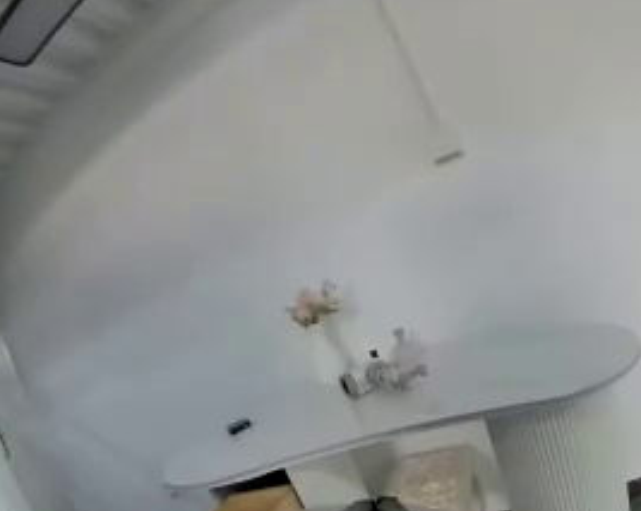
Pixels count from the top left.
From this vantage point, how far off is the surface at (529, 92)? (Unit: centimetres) 96.1 centimetres.
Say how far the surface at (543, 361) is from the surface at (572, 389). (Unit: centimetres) 17.2 centimetres.
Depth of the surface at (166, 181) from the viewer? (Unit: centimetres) 149.7 centimetres.
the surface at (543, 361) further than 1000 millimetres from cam Nope.
